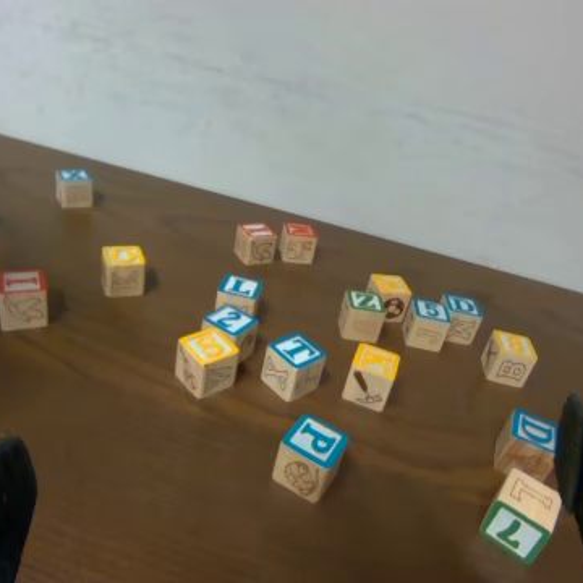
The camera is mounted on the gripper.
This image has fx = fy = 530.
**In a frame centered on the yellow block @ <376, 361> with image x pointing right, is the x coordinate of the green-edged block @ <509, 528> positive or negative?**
positive

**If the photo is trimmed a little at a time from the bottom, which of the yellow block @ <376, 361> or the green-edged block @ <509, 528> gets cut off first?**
the green-edged block

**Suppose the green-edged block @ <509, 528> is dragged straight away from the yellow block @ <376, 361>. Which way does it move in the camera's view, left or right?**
right

